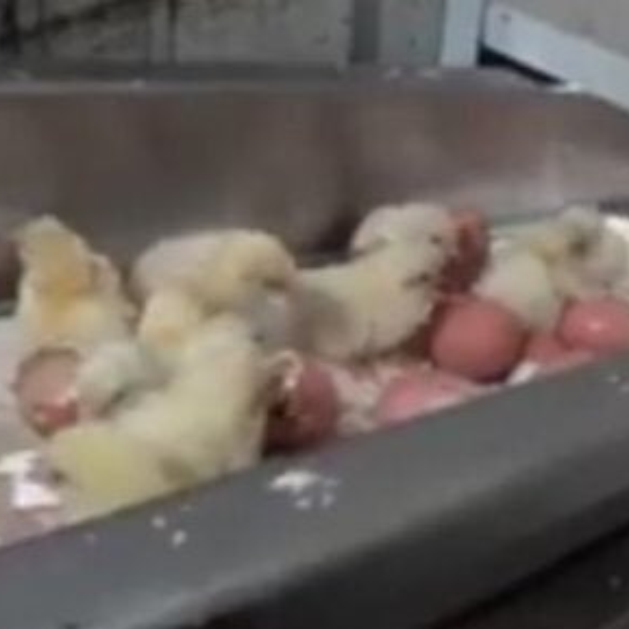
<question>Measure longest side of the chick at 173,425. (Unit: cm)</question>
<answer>I'd put the chick at 173,425 at 8.5 cm.</answer>
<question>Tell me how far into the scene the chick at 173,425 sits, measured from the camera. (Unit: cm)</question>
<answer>Estimated at 97.6 cm.</answer>
